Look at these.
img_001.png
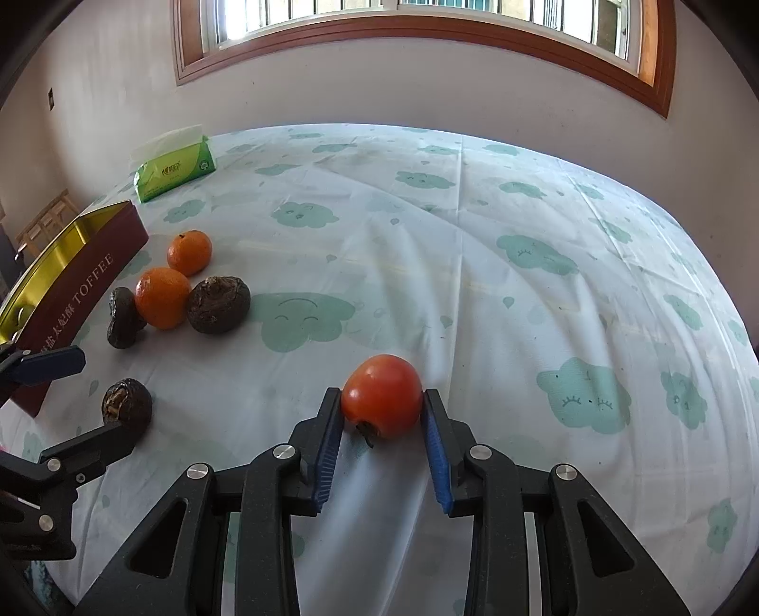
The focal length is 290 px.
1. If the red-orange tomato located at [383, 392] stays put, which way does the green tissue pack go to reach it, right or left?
right
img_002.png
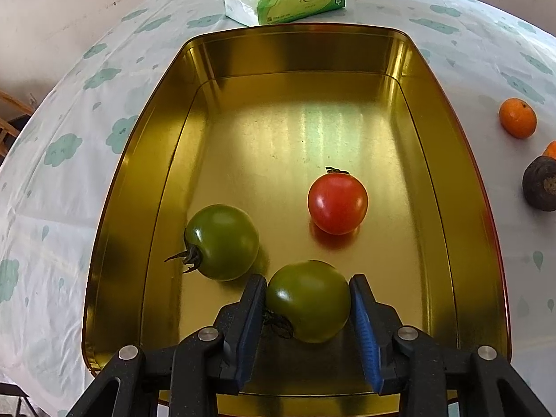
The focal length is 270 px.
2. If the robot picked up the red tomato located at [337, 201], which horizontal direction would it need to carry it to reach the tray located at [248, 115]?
left
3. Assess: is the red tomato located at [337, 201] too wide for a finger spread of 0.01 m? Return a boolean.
true
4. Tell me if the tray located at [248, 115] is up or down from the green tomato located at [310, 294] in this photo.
up
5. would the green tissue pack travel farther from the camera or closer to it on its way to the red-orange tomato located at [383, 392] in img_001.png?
closer
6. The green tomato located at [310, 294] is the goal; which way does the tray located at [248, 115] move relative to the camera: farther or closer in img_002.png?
closer
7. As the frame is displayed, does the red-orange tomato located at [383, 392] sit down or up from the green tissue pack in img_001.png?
down
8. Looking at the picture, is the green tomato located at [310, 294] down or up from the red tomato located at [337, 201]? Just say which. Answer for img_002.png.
down
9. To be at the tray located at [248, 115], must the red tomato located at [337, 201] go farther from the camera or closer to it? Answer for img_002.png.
farther
